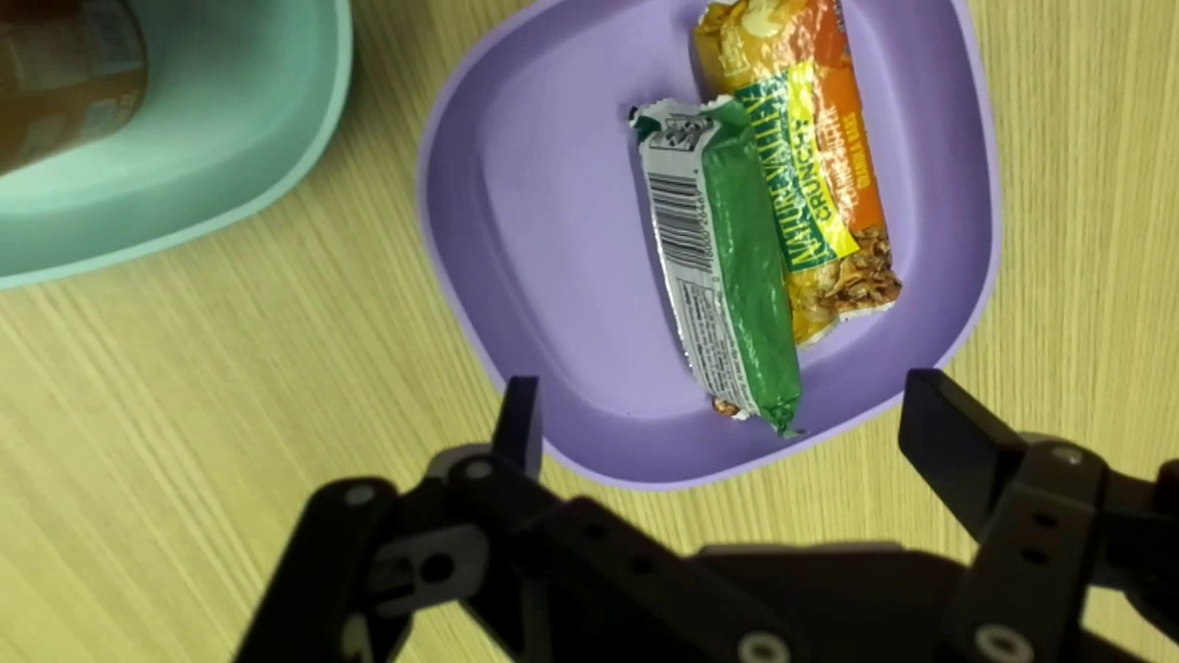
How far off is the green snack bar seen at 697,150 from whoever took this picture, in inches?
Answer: About 8.2 in.
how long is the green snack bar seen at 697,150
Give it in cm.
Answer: About 11.1 cm.
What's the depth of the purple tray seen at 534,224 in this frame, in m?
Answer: About 0.249 m.
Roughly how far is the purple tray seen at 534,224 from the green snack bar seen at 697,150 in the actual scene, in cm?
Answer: About 6.9 cm.
